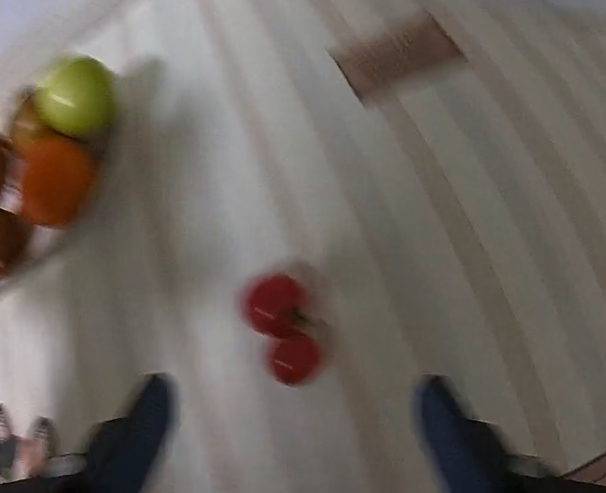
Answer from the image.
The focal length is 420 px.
Which is nearer in depth, the point at (301,375) or the point at (232,233)?
Measured from the camera, the closer of the point at (301,375) and the point at (232,233) is the point at (301,375).

Find the distance between the point at (265,129) and the camera.
Relative to the camera, the point at (265,129) sits at a depth of 252 millimeters.

Tell me how far it is between the point at (59,167) and the point at (232,233).
Straight-line distance, the point at (59,167) to the point at (232,233): 119 millimeters.

